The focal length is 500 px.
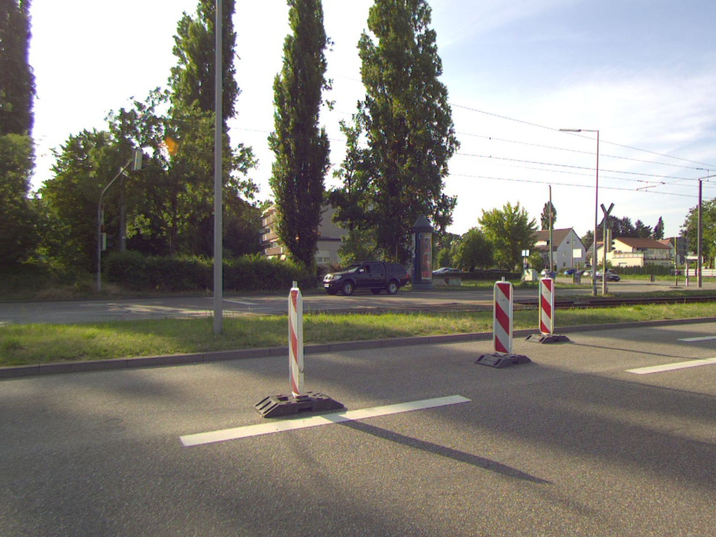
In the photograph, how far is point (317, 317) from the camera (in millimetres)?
10828

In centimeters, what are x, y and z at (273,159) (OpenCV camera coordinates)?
(-760, -951, 4488)

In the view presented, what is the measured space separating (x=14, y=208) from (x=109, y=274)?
499cm

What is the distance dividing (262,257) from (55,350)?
23.4 metres

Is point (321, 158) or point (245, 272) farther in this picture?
point (321, 158)

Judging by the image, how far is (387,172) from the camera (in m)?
46.2

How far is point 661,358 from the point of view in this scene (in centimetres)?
751

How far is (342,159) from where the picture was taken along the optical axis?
1596 inches

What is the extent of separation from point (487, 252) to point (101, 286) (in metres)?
49.0

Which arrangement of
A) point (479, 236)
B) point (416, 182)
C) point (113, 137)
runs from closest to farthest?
point (113, 137) < point (416, 182) < point (479, 236)

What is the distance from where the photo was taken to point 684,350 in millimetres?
8343

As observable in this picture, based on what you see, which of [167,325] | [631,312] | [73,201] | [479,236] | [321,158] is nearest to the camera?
[167,325]

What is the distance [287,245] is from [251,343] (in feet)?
122

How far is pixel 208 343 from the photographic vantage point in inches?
298

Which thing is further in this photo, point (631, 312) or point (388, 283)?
point (388, 283)

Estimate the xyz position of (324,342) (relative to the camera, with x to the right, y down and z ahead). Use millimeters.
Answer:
(-556, 1168, 8184)

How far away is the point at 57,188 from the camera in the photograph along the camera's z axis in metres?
41.0

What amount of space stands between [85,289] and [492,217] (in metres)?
53.9

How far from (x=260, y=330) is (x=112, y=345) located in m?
2.33

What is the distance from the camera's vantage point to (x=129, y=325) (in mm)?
9324

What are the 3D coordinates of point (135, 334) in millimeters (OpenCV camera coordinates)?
(-3615, 1021, 8134)

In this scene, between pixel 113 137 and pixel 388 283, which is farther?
pixel 388 283

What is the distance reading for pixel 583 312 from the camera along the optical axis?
12.5 m
